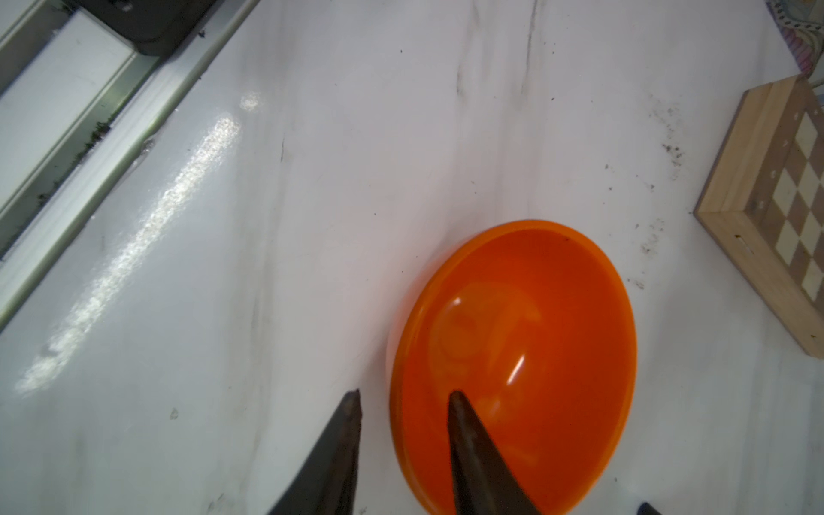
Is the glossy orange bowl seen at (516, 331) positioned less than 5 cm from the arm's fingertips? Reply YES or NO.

NO.

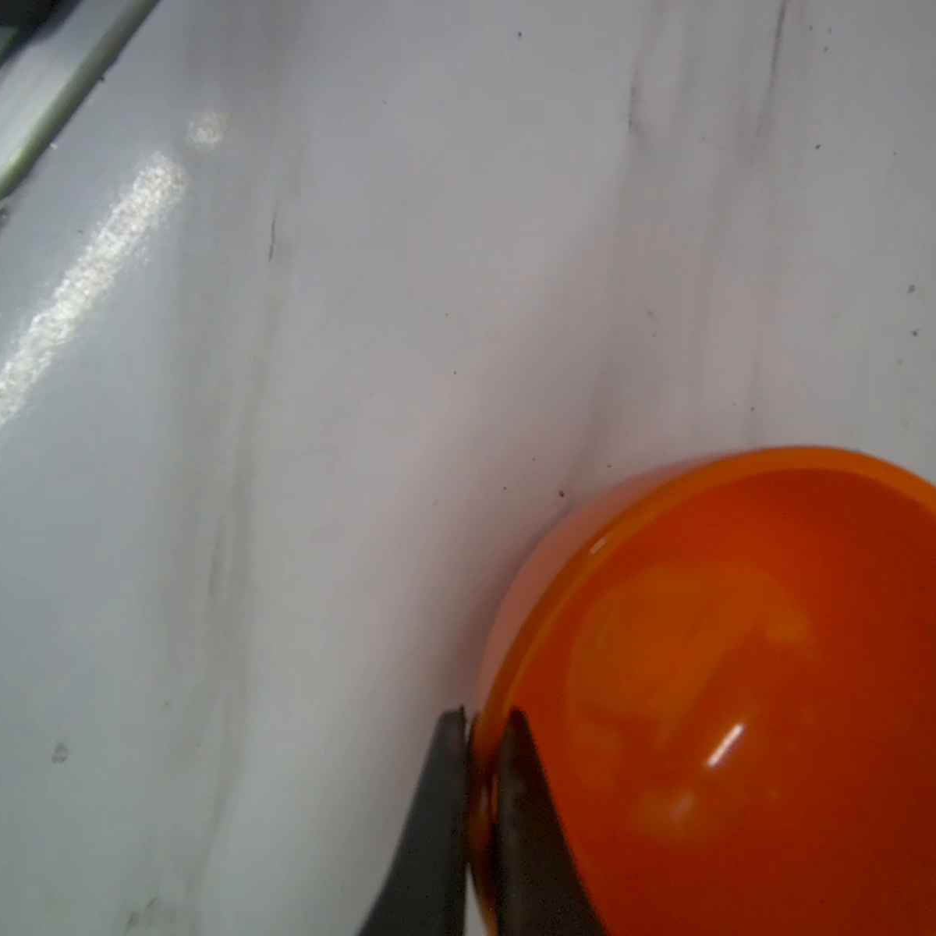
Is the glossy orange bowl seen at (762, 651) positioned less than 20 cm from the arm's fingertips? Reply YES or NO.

YES.

